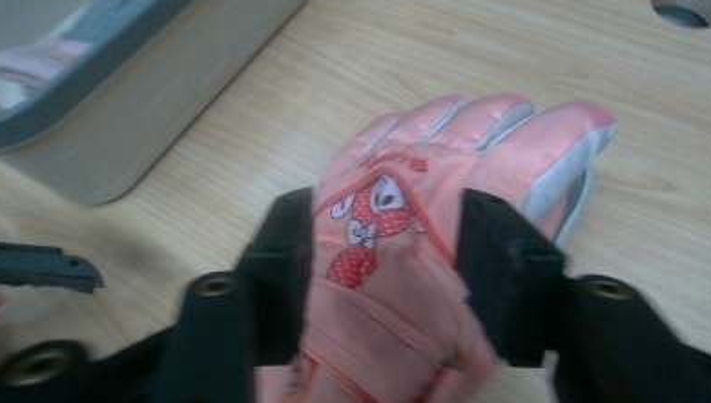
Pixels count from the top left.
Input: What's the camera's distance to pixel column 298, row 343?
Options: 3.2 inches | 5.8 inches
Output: 3.2 inches
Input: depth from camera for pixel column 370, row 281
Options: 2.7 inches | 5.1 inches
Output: 5.1 inches
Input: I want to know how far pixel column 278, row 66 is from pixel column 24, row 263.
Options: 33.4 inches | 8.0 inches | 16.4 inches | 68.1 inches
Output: 8.0 inches
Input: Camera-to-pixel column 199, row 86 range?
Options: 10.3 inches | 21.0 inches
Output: 10.3 inches
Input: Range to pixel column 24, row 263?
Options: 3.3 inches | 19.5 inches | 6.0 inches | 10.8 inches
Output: 6.0 inches
